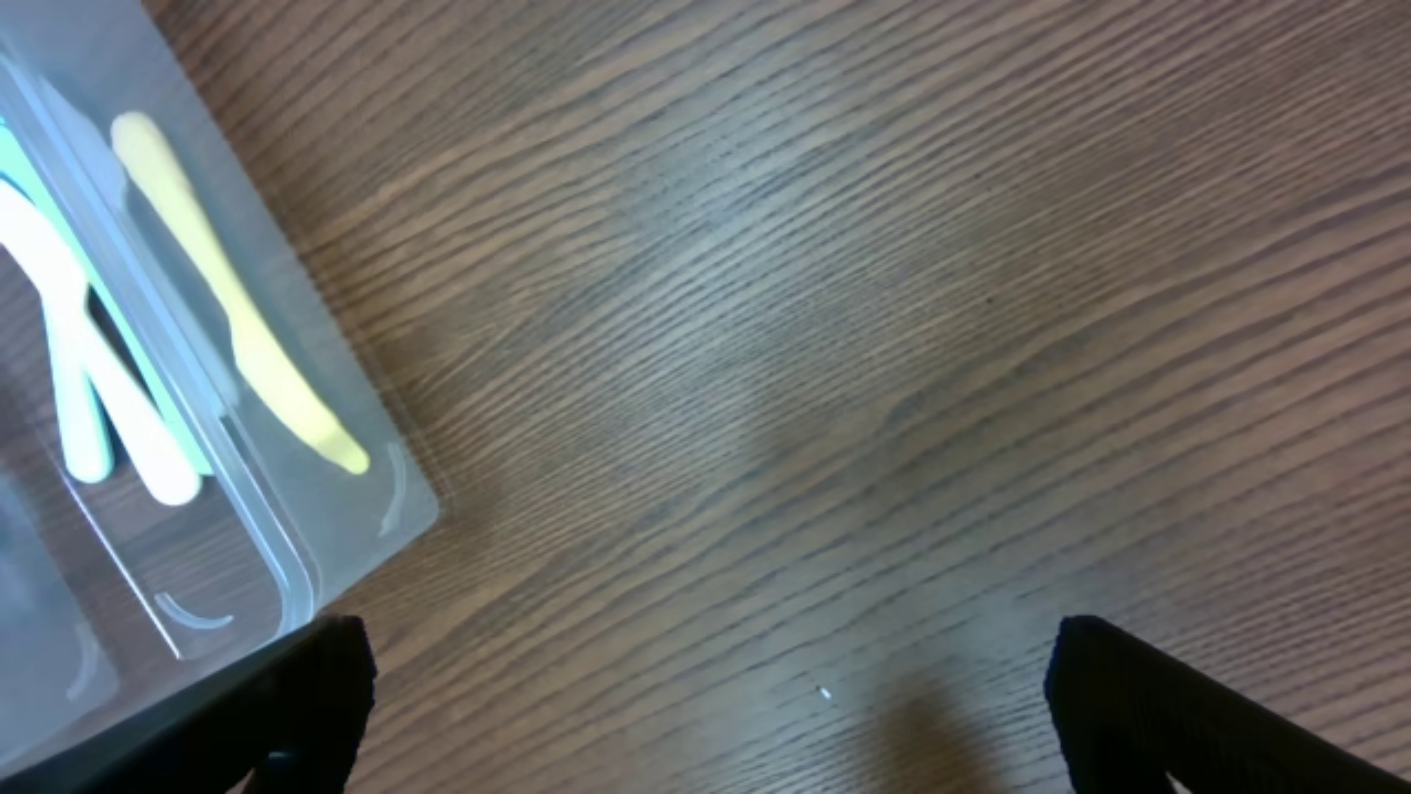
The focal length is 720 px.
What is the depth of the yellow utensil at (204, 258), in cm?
30.3
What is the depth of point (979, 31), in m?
0.239
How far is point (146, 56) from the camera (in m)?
0.296
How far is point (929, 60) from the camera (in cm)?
24.3
